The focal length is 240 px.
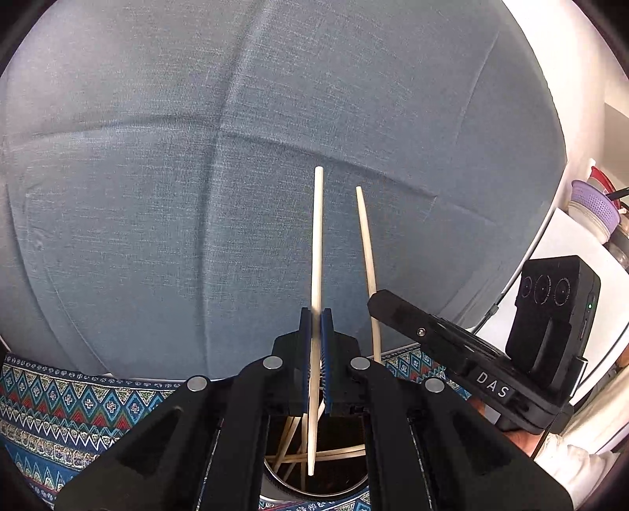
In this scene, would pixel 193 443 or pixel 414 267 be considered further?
pixel 414 267

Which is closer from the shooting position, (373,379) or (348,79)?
(373,379)

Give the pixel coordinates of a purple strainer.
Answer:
(594,204)

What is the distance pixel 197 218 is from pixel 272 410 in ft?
0.429

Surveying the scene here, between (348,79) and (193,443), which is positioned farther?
(348,79)

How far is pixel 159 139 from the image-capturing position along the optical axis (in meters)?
0.110

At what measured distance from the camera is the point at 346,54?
0.118m

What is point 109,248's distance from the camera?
13.3cm

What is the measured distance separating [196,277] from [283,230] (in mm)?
80

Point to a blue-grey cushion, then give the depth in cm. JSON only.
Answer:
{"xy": [197, 157], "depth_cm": 12.7}

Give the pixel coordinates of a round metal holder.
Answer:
[275,478]

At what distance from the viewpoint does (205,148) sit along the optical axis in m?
0.126

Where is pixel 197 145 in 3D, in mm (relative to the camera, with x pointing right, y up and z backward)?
(-69, 66, -123)

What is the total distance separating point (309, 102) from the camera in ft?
0.434

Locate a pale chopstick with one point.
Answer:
(317, 244)

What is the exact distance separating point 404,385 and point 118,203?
18.6 cm

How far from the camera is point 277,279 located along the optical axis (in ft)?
0.691

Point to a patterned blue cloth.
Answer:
(59,413)

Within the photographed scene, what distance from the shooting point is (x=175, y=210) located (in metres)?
0.141

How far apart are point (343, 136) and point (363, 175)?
3.7cm

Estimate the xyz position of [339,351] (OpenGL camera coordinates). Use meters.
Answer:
(0.010, -0.036, -0.087)

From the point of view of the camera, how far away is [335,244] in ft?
0.690
